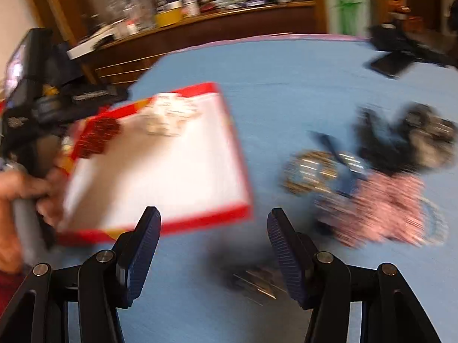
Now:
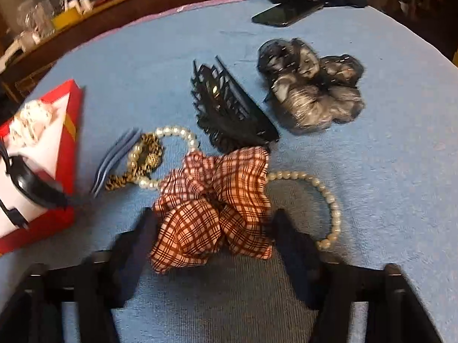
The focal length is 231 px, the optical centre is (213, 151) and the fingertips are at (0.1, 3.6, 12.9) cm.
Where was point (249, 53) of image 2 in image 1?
[379, 100]
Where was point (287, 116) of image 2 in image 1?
[417, 158]
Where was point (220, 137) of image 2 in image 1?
[381, 165]
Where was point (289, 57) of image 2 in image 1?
[421, 116]
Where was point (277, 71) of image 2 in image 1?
[413, 125]
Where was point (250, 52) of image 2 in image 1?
[379, 99]
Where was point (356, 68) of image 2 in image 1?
out of view
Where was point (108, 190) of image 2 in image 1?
[291, 192]
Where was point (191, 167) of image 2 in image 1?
[382, 183]
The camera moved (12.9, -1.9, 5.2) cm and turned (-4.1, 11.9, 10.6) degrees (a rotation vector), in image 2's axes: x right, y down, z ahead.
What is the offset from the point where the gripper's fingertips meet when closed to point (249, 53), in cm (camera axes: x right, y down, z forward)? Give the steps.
In image 1: (379, 100)
Lens distortion: too large to triangulate
Depth by eye ≈ 28.9 cm
Right of the camera ≈ 4.9 cm
Down from the camera ≈ -13.3 cm
From the fingertips = (right, down, depth) − fingertips = (4.9, -13.3, 28.9) − (0.1, 3.6, 12.9) = (4.8, -16.9, 16.0) cm
Between the fingers? no
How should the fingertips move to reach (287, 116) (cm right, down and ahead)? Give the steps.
In image 1: (417, 158)
Lens distortion: too large to triangulate
Depth by eye ≈ 17.5 cm
Right of the camera ≈ 5.8 cm
Down from the camera ≈ -2.8 cm
From the fingertips = (right, down, depth) − fingertips = (5.8, -2.8, 17.5) − (0.1, 3.6, 12.9) = (5.7, -6.4, 4.6) cm
Between the fingers? no
